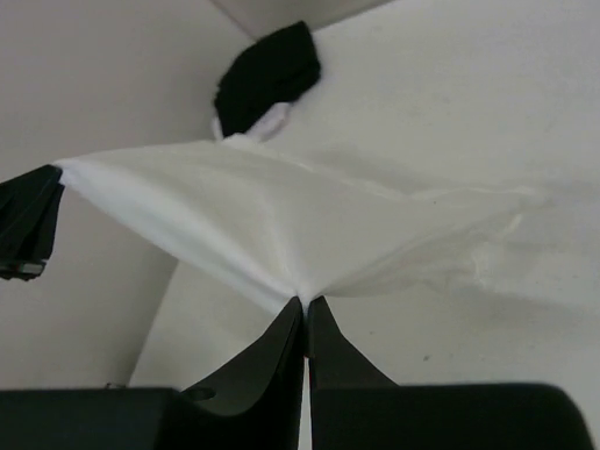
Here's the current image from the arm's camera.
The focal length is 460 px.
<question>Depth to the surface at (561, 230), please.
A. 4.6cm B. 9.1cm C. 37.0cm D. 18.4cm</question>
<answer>C.</answer>
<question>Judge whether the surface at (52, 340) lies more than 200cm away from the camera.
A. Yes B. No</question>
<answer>B.</answer>
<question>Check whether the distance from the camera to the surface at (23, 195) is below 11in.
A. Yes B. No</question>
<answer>B.</answer>
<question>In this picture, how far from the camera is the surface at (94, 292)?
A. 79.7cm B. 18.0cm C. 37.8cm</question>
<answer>A.</answer>
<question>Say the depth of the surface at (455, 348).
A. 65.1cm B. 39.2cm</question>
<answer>B.</answer>
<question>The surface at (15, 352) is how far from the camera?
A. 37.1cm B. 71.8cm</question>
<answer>B.</answer>
